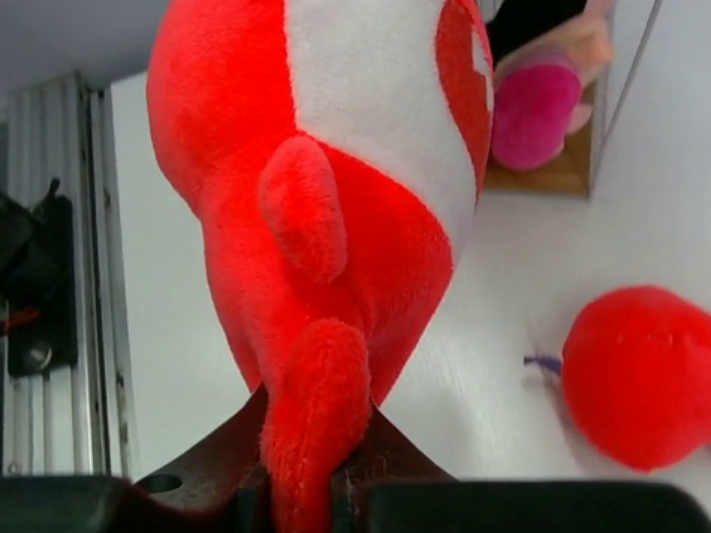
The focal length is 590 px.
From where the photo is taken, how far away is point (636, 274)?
0.499 meters

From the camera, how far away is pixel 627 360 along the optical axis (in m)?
0.383

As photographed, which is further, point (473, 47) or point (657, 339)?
point (657, 339)

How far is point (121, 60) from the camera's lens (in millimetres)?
739

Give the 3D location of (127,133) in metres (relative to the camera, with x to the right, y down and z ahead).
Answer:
(-0.260, -0.151, 0.674)

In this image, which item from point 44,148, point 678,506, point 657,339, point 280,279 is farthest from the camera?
point 44,148

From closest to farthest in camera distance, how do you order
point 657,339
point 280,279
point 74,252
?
point 280,279, point 657,339, point 74,252

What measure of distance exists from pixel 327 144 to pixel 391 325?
1.60 inches

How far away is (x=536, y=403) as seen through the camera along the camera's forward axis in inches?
18.38

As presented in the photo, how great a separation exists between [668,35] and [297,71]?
59.9 centimetres

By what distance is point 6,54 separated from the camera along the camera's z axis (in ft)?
2.265

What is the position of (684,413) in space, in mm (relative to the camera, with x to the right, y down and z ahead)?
(208, 93, 372)

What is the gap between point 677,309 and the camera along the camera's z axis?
399 millimetres

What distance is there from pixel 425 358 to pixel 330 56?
1.285 feet

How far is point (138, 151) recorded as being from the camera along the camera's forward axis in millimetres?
660

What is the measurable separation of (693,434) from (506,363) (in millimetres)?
145

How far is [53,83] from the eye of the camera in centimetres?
73.3

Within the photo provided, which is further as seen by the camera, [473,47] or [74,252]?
[74,252]

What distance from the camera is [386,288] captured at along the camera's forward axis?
0.122 metres

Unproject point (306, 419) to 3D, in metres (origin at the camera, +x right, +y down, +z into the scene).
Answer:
(-0.007, 0.022, 0.085)

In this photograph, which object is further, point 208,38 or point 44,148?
point 44,148

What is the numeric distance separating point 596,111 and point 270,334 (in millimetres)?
460

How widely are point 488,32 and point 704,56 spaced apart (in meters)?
0.221
